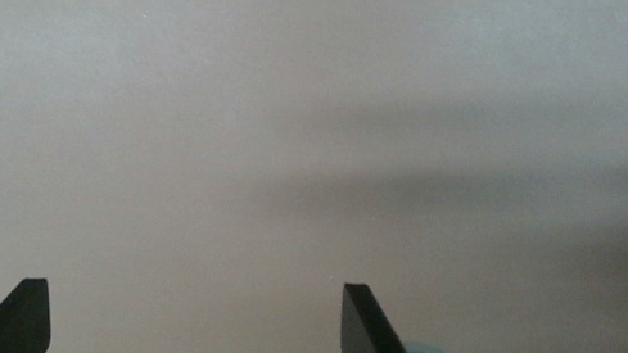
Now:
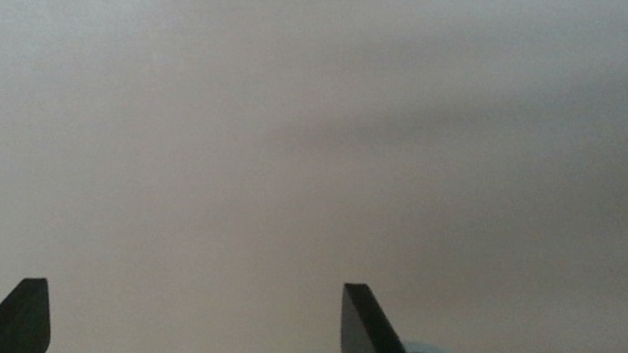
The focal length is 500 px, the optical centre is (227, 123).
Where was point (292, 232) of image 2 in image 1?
hidden
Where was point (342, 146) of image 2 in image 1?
[426, 232]
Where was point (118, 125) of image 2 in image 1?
[179, 186]
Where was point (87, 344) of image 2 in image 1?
out of view
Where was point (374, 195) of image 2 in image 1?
[458, 290]
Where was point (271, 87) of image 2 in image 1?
[353, 160]
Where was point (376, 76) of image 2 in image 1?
[470, 157]
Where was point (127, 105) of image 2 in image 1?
[192, 166]
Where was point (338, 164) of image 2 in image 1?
[420, 252]
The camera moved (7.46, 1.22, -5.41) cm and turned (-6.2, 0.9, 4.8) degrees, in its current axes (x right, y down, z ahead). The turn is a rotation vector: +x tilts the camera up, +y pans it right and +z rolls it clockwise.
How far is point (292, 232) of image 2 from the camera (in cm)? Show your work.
Match in image 1: hidden, so can't triangulate
Depth ≈ 62.7 cm
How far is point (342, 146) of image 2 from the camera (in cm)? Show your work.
Match in image 1: (426, 232)
Lens distortion: small
Corrected for the turn = (426, 232) rotated by (6.2, -0.9, -4.8) degrees = (420, 160)
Shift in x = 420 - 342 = 78 px
Pixels from centre = 420 - 227 = 193 px
Depth = (focal length * move right - pixels from centre * move ahead) / shift = (500 * 7.46 - 193 * (-5.41)) / 78 = (3730 - (-1044.13)) / 78 = 4774.13 / 78 = 61.2 cm
